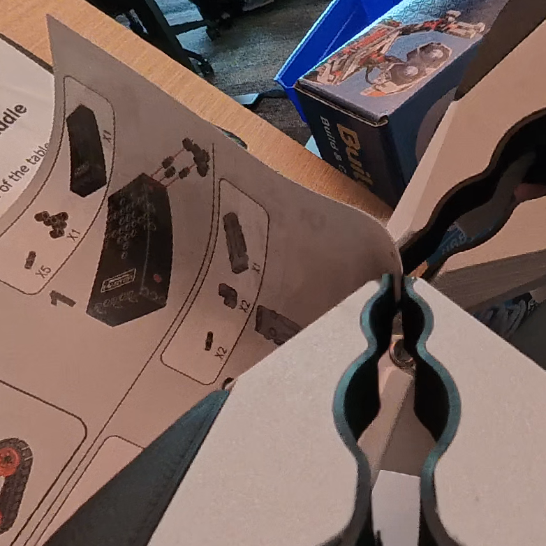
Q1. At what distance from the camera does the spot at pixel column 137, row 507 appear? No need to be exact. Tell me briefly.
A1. Maybe 0.08 m.

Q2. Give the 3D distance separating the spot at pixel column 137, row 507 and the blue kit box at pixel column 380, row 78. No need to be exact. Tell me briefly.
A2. About 0.21 m, straight-line.

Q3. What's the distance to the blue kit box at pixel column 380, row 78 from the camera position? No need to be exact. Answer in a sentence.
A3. That's 0.24 m.

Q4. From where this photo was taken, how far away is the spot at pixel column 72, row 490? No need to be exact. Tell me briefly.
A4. Maybe 0.16 m.

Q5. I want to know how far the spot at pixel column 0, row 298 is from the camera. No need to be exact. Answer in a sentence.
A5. It's about 0.19 m away.

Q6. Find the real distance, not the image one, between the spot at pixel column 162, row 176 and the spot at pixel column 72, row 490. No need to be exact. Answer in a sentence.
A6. That's roughly 0.09 m.

